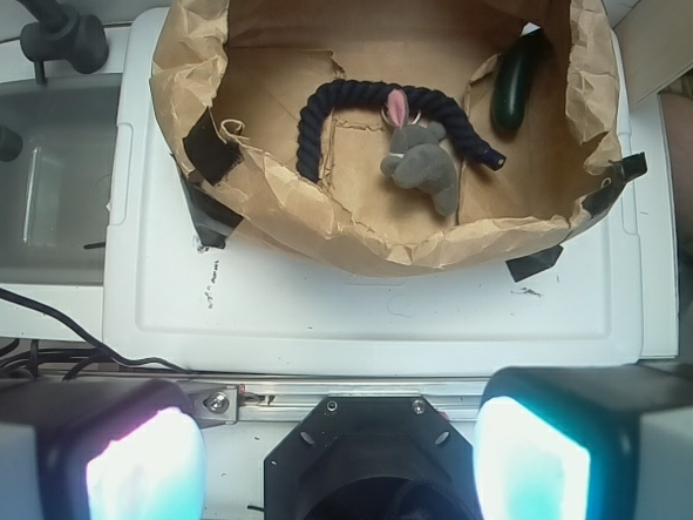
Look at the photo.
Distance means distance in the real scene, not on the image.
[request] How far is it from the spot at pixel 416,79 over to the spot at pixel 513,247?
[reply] 18.6 cm.
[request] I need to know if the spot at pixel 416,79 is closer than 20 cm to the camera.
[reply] No.
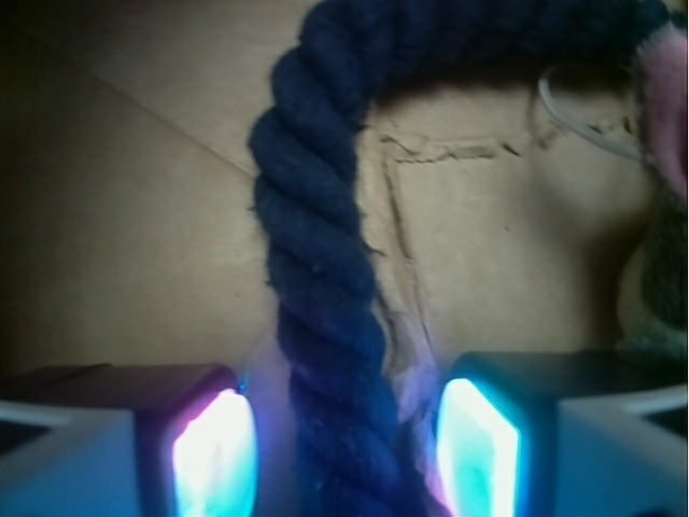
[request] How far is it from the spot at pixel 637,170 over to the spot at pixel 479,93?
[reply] 4.1 cm.
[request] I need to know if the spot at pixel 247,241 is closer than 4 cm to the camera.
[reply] No.
